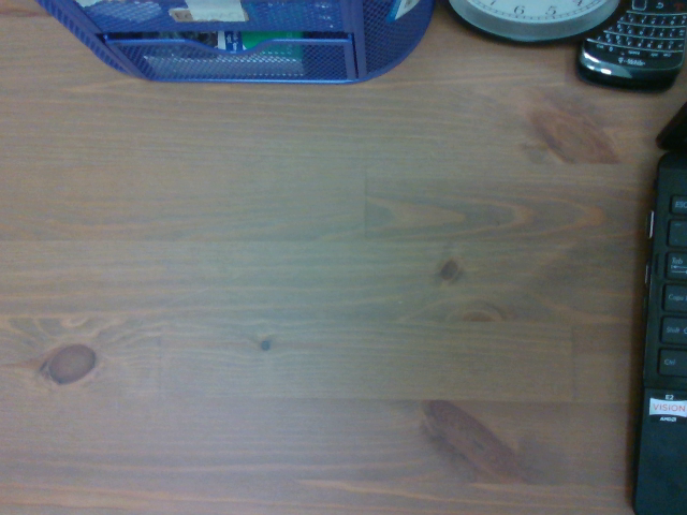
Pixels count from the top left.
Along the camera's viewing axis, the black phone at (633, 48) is 35.5 centimeters out.
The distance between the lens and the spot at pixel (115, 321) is 37.5 centimeters.
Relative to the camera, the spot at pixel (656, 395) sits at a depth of 33.4 centimeters.
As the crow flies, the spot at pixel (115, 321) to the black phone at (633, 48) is 32.5 centimeters.
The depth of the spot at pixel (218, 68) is 36.7 centimeters.
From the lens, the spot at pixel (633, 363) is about 35.4 centimeters away.
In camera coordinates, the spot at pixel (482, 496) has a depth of 35.4 centimeters.
